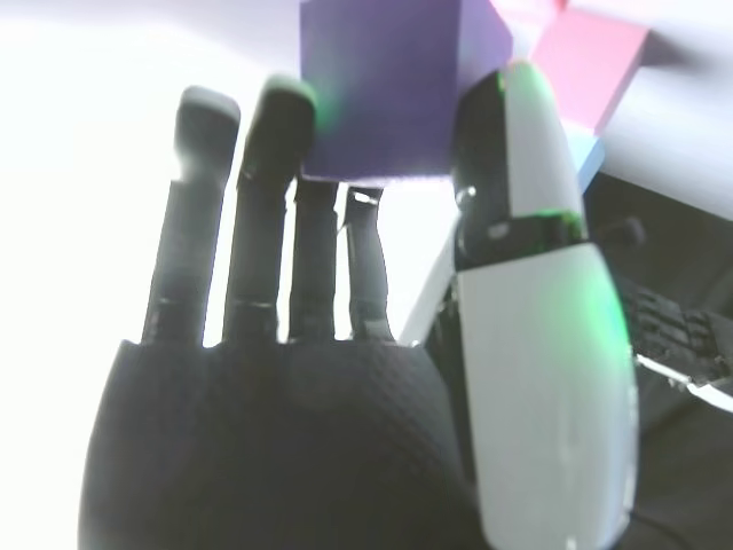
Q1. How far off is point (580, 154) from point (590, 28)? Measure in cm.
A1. 7.9 centimeters.

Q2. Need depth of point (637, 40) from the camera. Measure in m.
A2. 0.212 meters.

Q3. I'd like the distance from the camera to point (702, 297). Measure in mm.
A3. 621 millimeters.

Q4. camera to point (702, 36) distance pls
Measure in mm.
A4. 194 millimeters.

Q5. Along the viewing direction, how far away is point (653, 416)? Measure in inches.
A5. 26.0 inches.

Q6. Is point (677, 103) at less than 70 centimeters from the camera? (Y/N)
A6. Y.

